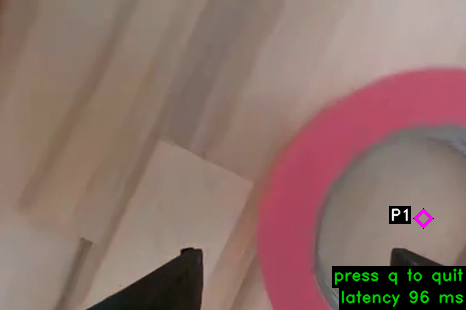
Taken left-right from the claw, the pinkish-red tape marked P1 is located 0.056 metres right.
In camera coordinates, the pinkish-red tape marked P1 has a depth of 0.153 metres.
